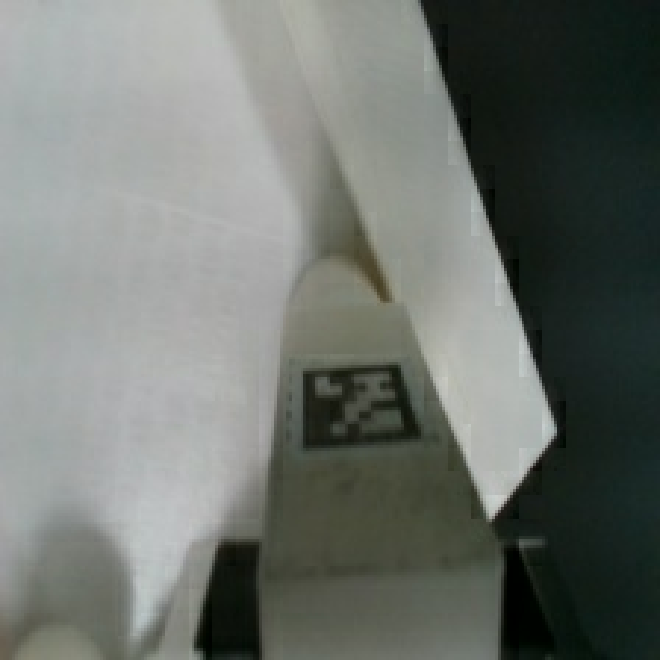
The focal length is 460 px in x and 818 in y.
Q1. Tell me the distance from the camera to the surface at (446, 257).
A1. about 4.8 inches

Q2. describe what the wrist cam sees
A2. A pale gripper finger with a black and white square marker reaches up from the bottom of the frame. Its tip is next to a long, flat, pale piece that runs diagonally from the top. The left side is a whitish surface with soft shadows, and the right side is dark.

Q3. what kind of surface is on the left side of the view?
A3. plain whitish surface

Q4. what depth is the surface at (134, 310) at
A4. about 5.5 inches

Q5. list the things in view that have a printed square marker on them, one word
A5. gripper

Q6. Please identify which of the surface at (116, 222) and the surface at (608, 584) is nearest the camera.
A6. the surface at (116, 222)

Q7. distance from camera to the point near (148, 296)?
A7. about 5.5 inches

